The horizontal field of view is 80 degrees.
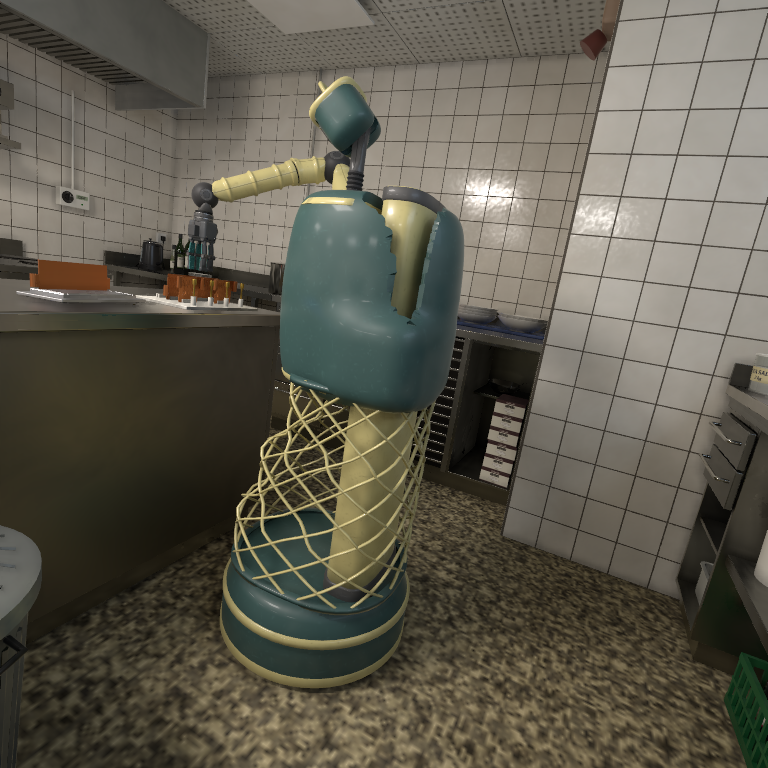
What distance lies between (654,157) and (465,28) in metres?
1.375

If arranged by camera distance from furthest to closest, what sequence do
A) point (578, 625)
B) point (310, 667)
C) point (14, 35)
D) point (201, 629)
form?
point (14, 35)
point (578, 625)
point (201, 629)
point (310, 667)

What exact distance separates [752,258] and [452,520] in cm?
156.7

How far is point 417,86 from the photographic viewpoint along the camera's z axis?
2852 millimetres

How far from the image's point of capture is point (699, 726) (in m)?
1.253

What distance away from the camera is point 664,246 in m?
1.693

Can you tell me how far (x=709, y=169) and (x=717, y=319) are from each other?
527 mm

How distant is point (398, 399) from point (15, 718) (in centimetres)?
88.2

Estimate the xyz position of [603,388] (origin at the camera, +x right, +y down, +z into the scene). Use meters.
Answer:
(0.887, 0.018, 1.844)

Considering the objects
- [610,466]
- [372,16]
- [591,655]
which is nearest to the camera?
[591,655]

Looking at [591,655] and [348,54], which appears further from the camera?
[348,54]

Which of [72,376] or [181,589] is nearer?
[72,376]

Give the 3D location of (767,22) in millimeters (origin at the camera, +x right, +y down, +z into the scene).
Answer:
(1253, -1181, 1491)

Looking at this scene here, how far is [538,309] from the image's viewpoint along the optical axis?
8.883ft

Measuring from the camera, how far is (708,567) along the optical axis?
5.582 feet

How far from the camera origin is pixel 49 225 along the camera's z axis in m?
3.101

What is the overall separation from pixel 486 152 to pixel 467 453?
1.814m

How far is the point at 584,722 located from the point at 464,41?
3072 millimetres

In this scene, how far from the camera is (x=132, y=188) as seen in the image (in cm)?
355.0

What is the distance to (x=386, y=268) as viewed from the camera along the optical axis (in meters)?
1.013

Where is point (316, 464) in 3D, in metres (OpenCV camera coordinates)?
(-0.383, 0.457, 2.588)

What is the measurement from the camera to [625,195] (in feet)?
5.663
